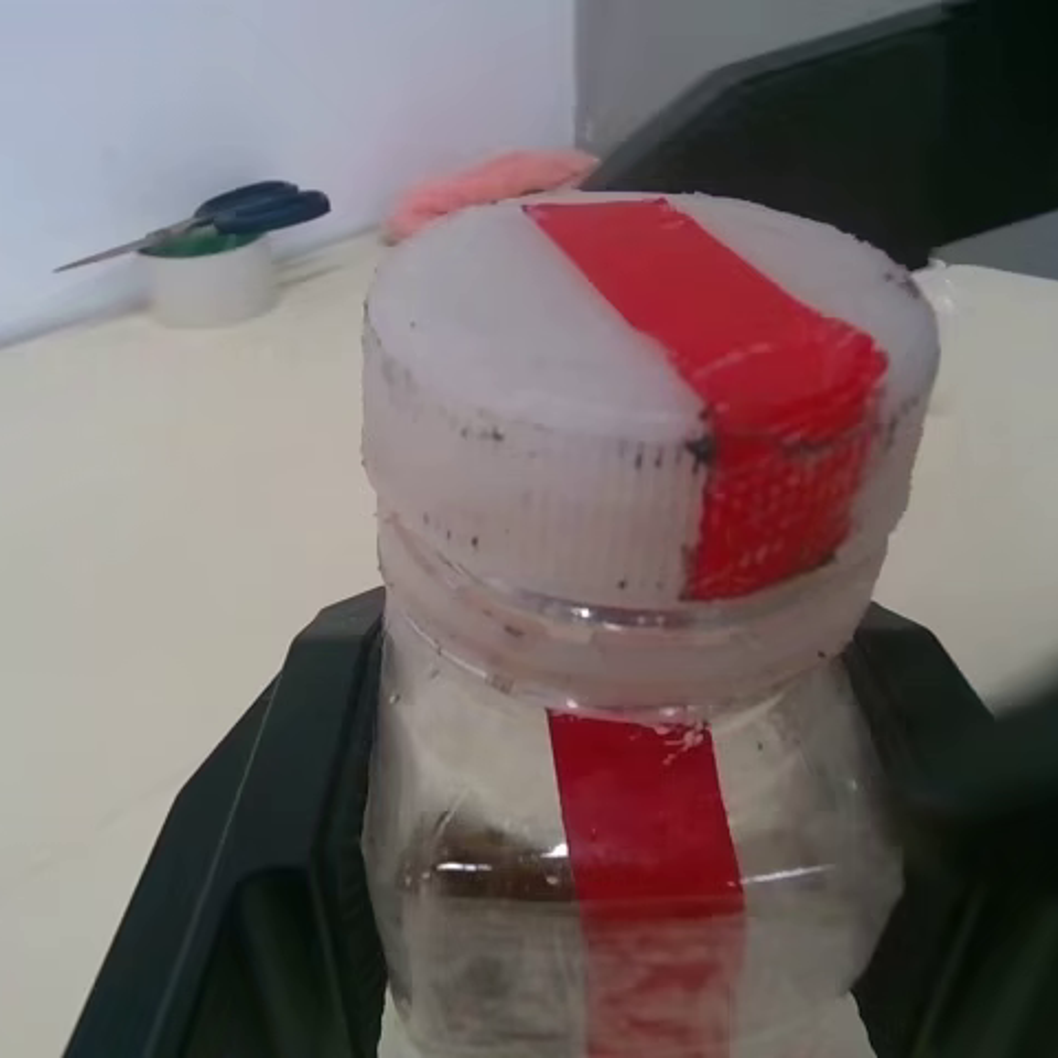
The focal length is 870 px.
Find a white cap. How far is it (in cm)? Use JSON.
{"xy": [545, 441], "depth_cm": 5.3}
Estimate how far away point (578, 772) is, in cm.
6.2
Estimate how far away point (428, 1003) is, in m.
0.07
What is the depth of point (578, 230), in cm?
6.8
